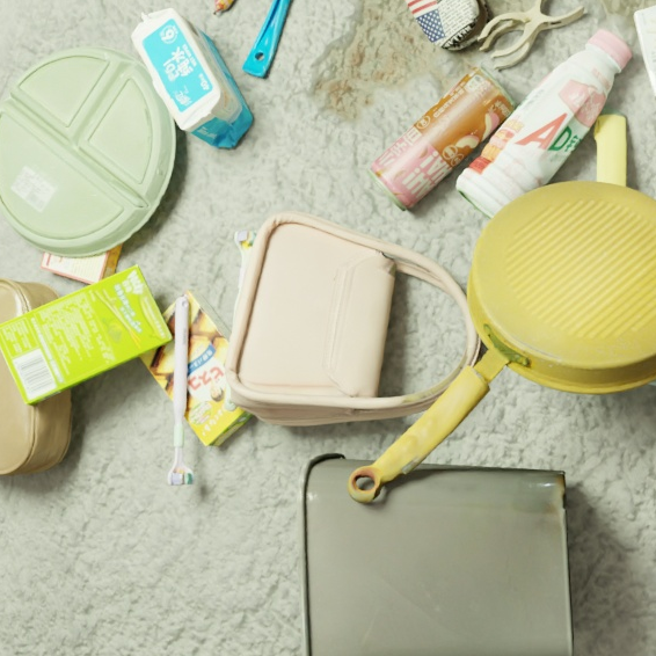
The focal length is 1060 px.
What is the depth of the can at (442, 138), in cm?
101.7
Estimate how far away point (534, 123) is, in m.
0.952
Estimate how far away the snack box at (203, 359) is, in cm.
108.8
